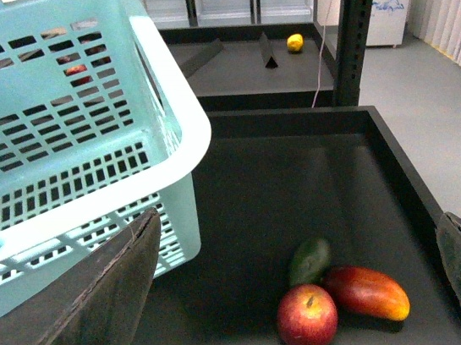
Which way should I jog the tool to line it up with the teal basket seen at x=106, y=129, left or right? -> Left
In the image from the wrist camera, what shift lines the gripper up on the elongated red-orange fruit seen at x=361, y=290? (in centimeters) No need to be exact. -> Right: 12 centimeters / down: 33 centimeters
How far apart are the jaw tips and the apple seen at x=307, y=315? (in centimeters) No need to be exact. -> 37 centimeters
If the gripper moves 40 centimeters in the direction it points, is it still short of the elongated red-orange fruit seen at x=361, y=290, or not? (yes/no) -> No
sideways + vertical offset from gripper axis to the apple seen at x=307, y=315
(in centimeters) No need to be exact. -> Right: 4 centimeters / down: 32 centimeters
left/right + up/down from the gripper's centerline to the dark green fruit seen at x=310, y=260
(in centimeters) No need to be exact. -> Right: 5 centimeters / down: 33 centimeters
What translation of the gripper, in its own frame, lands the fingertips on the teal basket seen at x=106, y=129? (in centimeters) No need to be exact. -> Left: 22 centimeters / down: 12 centimeters / forward: 30 centimeters
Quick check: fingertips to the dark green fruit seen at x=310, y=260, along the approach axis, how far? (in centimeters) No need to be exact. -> 27 centimeters
